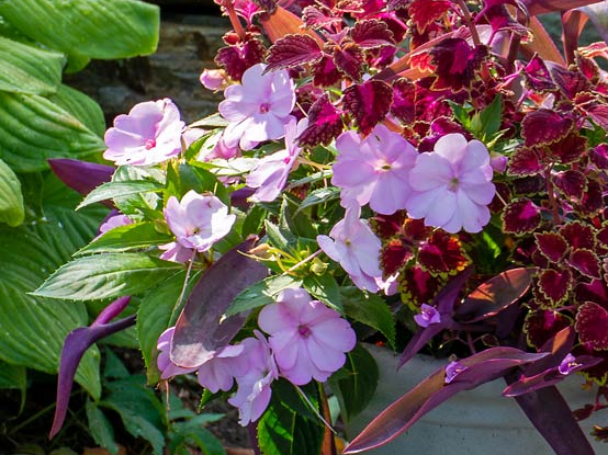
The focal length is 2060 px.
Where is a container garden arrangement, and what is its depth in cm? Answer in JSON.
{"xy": [544, 256], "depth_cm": 153.7}
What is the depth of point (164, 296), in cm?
154.8
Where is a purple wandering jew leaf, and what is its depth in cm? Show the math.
Location: (438, 394)
Endpoints: (344, 448), (543, 354)
Span in pixels = √((543 − 344)² + (448 − 354)²) = 220 px
Physical span ≈ 16.1 cm
Distance = focal length × physical span ÷ span in pixels = 2060 × 16.1 ÷ 220 = 150.8 cm
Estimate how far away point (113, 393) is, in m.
2.230
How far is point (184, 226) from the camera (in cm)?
150.9
